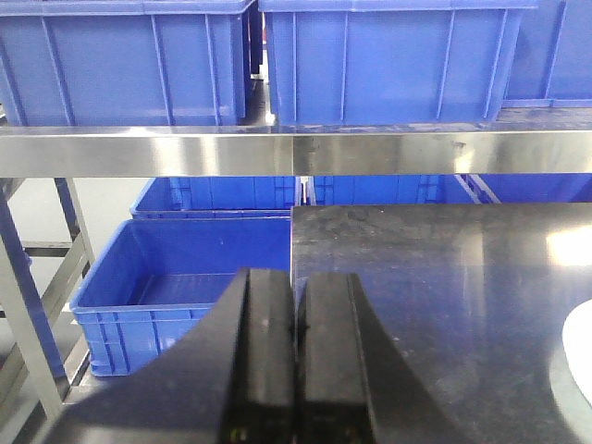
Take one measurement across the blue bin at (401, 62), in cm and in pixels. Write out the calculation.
True size ≈ 31.7 cm
Opposite edges: (269, 62), (511, 62)
Size in pixels = 511 - 269 = 242 px
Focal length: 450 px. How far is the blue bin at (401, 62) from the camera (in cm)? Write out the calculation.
Distance from the camera = focal length · true size / size in pixels = 450 · 31.7 / 242 = 58.9 cm
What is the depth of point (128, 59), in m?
0.584
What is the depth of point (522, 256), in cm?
51.0
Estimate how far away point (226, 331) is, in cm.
8.6
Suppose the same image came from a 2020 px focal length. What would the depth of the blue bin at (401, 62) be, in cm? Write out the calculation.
Distance from the camera = focal length · true size / size in pixels = 2020 · 31.7 / 242 = 264.6 cm
